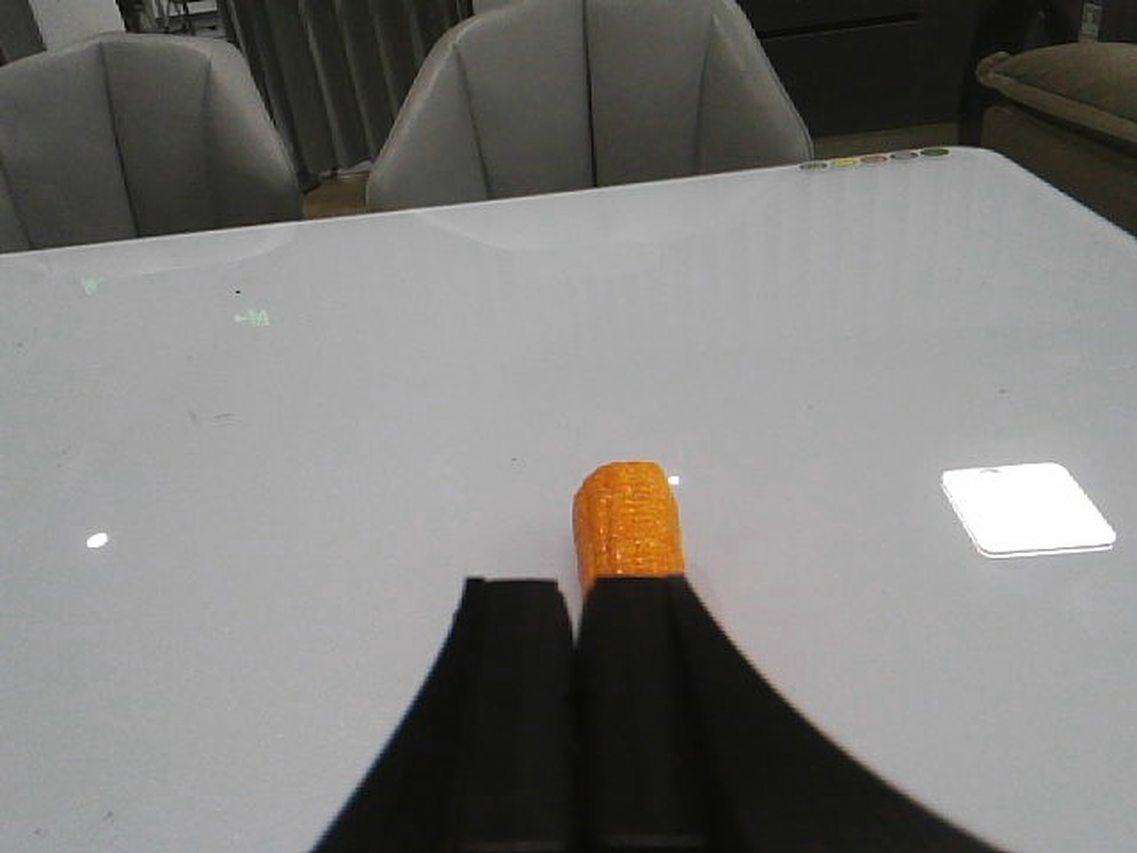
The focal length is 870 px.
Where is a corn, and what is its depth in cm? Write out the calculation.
Location: (628, 521)
Edge pixels: (574, 531), (680, 517)
Span in pixels = √((680 - 574)² + (531 - 517)²) = 107 px
True span ≈ 4.2 cm
Distance = focal length × true span / span in pixels = 870 × 4.2 / 107 = 34.1 cm
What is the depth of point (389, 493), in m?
0.45
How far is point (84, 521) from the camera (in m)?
0.45
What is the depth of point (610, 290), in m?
0.64
